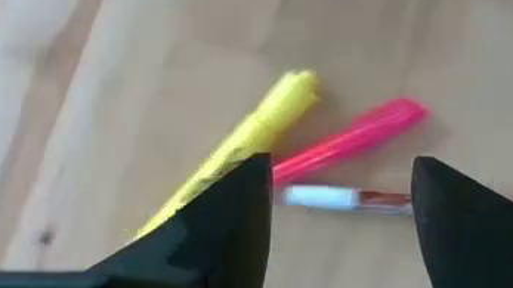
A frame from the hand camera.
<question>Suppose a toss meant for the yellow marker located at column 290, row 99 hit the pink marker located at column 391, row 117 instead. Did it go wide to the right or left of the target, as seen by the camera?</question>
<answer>Right</answer>
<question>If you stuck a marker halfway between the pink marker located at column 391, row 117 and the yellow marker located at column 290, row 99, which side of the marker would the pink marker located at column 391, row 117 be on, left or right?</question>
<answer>Right</answer>
